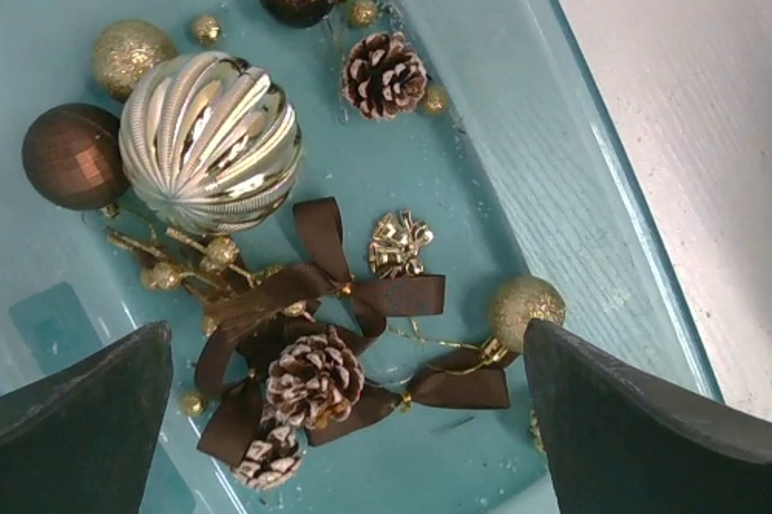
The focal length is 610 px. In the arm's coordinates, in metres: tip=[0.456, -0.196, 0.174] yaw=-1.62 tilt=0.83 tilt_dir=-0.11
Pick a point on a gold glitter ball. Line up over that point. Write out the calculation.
Gold glitter ball: pixel (130, 47)
Where the gripper would land: (332, 280)
Offset right in the image ≈ -0.086 m
Offset up in the image ≈ 0.104 m
Image right, in the arm's axes = (cos(yaw), sin(yaw)) = (cos(-1.62), sin(-1.62)) = (-0.049, -0.999)
Image up, in the arm's axes = (-sin(yaw), cos(yaw)) = (0.999, -0.049)
Move = offset right × image right + offset up × image up = -0.086 × (-0.049, -0.999) + 0.104 × (0.999, -0.049) = (0.108, 0.081) m
Target = tip + move = (0.456, -0.196) + (0.108, 0.081) = (0.564, -0.115) m
Distance to move = √(0.108² + 0.081²) = 0.135 m
Already lined up (within 0.02 m)? 0.135 ≥ 0.02, so no
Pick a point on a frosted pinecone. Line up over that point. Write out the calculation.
Frosted pinecone: pixel (315, 378)
Where the gripper would land: (332, 280)
Offset right in the image ≈ -0.009 m
Offset up in the image ≈ -0.042 m
Image right, in the arm's axes = (cos(yaw), sin(yaw)) = (cos(-1.62), sin(-1.62)) = (-0.049, -0.999)
Image up, in the arm's axes = (-sin(yaw), cos(yaw)) = (0.999, -0.049)
Move = offset right × image right + offset up × image up = -0.009 × (-0.049, -0.999) + (-0.042) × (0.999, -0.049) = (-0.042, 0.011) m
Target = tip + move = (0.456, -0.196) + (-0.042, 0.011) = (0.414, -0.185) m
Distance to move = √((-0.042)² + 0.011²) = 0.043 m
Already lined up (within 0.02 m)? 0.043 ≥ 0.02, so no
